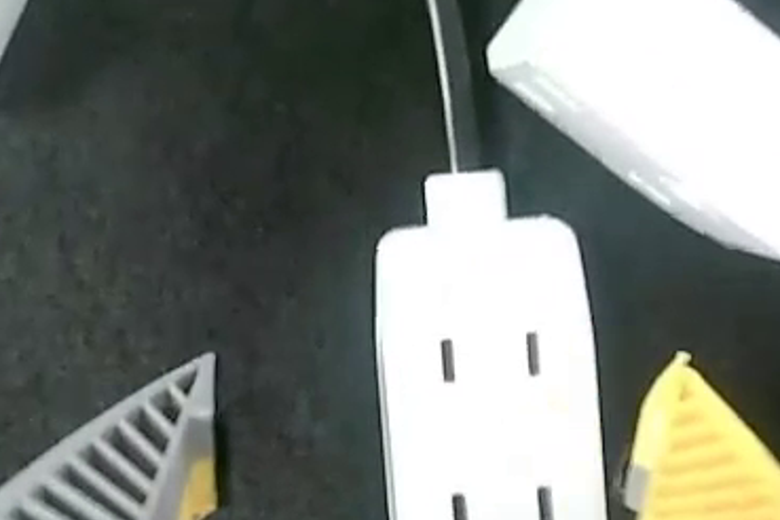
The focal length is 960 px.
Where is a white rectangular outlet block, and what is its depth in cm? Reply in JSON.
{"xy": [489, 419], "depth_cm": 12.4}
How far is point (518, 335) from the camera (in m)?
0.124
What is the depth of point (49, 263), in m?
0.152
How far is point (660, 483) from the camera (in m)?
0.104
